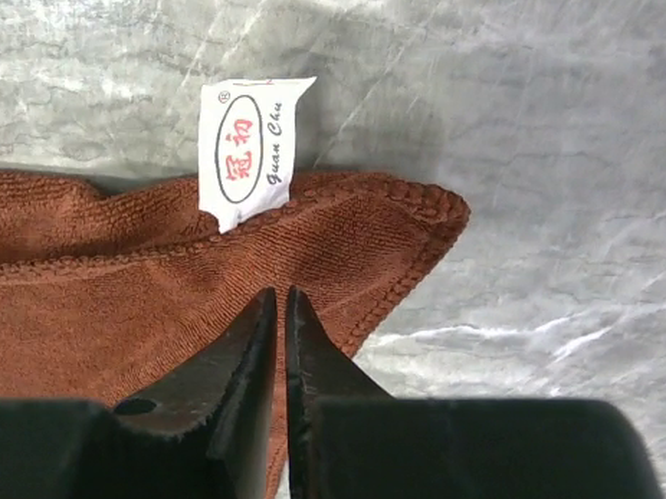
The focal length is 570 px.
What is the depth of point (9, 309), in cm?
18.2
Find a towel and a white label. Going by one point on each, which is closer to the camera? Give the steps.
Towel: at (46, 281), depth ~ 17.0 cm
White label: at (249, 150), depth ~ 13.7 cm
Compare the depths: 13.7 < 17.0
Closer to the camera: white label
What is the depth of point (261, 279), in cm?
16.6
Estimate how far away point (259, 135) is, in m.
0.135
